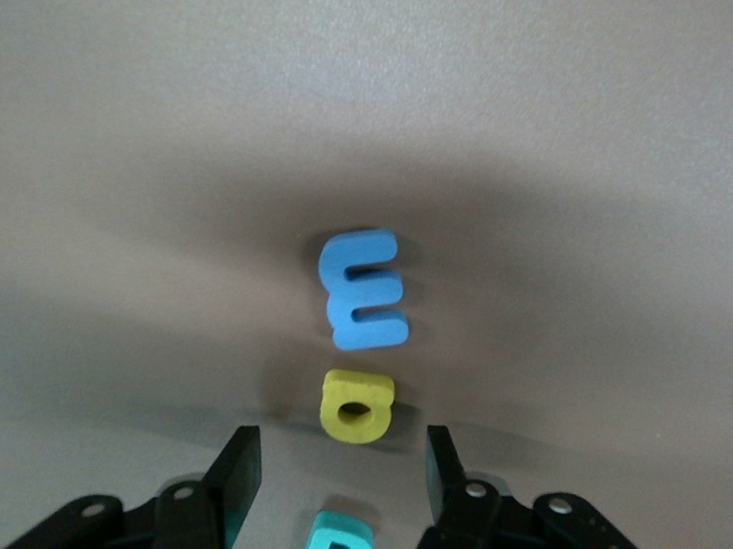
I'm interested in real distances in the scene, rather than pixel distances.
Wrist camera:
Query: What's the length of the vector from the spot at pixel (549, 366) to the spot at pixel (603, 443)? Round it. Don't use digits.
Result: Four centimetres
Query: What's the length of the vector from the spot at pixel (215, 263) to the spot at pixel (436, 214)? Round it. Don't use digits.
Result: Seven centimetres
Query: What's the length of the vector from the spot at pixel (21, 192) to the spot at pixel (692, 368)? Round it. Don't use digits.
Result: Twenty-two centimetres
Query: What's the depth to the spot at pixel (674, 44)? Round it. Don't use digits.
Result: Twelve centimetres
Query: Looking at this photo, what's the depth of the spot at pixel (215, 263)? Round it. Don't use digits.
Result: Fourteen centimetres
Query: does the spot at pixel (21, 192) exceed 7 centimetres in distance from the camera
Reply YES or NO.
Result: YES
